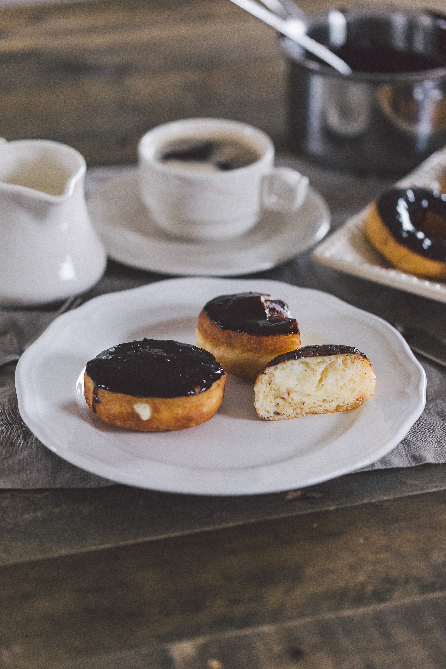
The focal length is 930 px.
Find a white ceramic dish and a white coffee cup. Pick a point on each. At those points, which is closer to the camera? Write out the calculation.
White ceramic dish: pixel (236, 421), depth ~ 53.2 cm
White coffee cup: pixel (214, 189), depth ~ 69.6 cm
Depths: 53.2 < 69.6
Closer to the camera: white ceramic dish
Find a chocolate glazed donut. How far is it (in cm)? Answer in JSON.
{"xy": [155, 384], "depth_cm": 50.7}
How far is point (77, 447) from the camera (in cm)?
49.8
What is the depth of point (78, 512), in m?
0.51
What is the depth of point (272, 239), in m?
0.74
